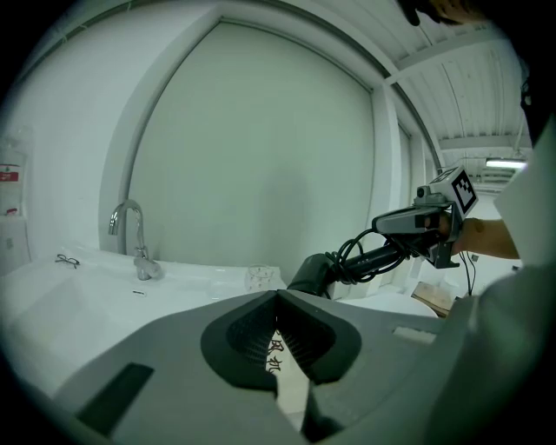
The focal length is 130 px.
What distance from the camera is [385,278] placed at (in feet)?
4.404

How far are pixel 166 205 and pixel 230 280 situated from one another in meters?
0.439

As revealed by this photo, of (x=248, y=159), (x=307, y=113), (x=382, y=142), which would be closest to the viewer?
(x=248, y=159)

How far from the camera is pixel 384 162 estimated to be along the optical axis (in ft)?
2.864

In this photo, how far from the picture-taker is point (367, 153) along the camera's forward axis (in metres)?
0.911

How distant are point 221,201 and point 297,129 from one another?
1.932 feet

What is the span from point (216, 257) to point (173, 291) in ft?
0.912

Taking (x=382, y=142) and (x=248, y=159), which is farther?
(x=382, y=142)

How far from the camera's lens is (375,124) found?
910 mm

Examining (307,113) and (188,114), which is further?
(307,113)

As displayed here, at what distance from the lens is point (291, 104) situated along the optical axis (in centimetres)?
62.8

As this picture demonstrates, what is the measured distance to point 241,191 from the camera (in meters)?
0.604

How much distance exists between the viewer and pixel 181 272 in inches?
15.78

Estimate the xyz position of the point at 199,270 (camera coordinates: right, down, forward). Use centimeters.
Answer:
(-29.4, 17.6, 43.7)

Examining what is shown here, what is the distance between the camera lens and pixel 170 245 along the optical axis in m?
0.510

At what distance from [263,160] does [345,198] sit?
61.3 cm

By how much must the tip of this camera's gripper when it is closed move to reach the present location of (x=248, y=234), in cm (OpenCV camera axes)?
(-15.6, -0.2, 53.2)

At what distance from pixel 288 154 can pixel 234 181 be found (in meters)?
0.331

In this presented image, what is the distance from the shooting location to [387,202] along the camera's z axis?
0.859 m

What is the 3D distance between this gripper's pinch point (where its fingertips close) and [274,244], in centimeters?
59.7

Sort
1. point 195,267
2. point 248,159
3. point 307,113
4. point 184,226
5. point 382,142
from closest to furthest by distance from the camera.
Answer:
point 195,267 < point 184,226 < point 248,159 < point 307,113 < point 382,142

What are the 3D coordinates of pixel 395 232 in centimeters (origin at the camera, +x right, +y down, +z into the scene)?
(17.8, 1.3, 15.9)

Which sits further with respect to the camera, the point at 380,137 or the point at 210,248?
the point at 380,137

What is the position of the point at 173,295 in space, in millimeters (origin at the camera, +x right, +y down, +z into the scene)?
(-326, 225, 315)

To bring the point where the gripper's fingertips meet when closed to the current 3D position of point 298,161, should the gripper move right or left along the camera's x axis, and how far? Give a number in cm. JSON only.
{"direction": "right", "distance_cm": 10.8}

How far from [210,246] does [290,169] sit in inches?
22.36

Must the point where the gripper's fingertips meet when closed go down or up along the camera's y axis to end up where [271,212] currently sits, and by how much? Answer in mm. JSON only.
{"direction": "up", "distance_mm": 112}
